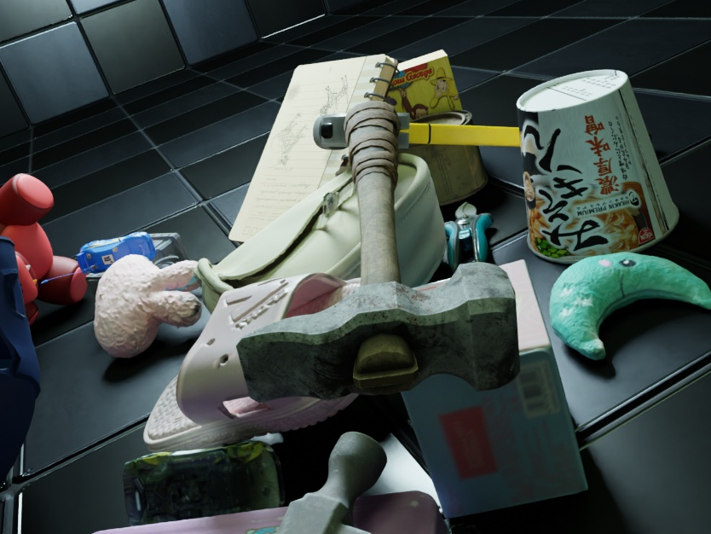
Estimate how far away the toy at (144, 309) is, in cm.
71.9
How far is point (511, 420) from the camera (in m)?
0.388
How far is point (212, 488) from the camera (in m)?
0.446
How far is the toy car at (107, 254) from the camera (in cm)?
76.1
